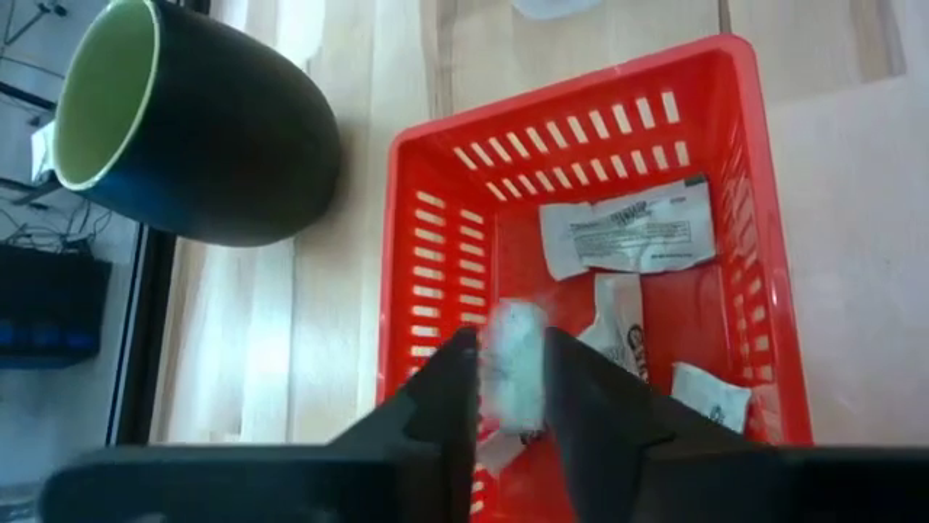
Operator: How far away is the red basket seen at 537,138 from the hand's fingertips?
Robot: approx 0.078 meters
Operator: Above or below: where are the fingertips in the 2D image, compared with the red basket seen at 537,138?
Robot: below
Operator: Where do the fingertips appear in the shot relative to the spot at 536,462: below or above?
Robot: above
